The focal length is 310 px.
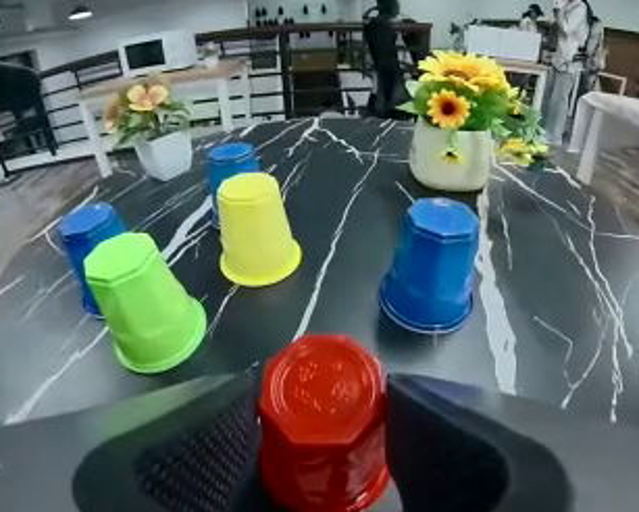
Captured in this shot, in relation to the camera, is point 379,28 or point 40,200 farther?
point 40,200

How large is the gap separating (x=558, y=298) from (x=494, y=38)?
9.376 feet

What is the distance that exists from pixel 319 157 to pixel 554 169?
39.3 centimetres

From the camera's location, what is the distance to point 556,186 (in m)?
0.385

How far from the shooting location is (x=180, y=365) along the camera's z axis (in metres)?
0.211

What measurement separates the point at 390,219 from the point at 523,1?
6.235m

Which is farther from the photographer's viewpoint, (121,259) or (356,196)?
(356,196)

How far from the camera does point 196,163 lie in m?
0.499

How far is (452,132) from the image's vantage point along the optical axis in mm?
314

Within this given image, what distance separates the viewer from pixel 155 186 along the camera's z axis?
0.438 metres

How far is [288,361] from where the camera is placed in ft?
0.391

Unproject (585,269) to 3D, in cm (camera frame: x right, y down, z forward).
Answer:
(26.0, 2.0, 25.4)

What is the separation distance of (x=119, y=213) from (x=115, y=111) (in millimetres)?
148

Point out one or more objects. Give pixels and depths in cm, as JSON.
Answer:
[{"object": "red cup", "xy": [323, 423], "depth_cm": 10.8}, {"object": "sunflower pot", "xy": [465, 142], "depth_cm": 34.2}]

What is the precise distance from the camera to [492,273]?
263 mm

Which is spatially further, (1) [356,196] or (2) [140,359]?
(1) [356,196]

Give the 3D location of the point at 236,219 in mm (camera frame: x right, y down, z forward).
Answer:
(-65, -28, 240)

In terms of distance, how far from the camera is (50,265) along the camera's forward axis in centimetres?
29.9
